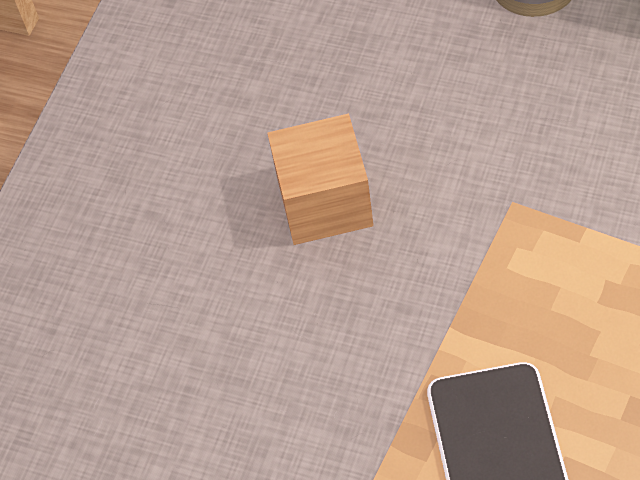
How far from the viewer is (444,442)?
913 mm

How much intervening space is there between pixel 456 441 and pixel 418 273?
5.30 inches

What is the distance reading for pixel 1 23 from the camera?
2269 mm

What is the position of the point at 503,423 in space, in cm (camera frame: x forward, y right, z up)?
(91.6, 11.8, -11.8)

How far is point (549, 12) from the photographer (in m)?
1.103

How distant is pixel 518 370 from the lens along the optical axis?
3.068 feet

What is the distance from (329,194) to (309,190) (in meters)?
0.015

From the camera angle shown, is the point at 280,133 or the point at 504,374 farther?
the point at 280,133

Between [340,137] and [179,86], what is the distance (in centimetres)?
17.4

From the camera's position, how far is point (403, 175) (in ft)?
3.408

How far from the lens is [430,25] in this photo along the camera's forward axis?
111.1cm

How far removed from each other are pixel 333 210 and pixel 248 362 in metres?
0.121

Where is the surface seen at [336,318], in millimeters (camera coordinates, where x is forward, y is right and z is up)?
(981, 11, -54)

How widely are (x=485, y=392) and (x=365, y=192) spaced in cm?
16.1

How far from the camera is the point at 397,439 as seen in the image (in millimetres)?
926

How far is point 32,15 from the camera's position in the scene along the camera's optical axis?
2.267 meters

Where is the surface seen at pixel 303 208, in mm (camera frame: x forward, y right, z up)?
(980, -11, 22)

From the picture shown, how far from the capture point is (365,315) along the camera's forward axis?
3.216 ft

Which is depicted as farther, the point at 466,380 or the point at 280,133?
the point at 280,133

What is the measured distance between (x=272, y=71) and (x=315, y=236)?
160 millimetres

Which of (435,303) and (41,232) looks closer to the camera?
(435,303)
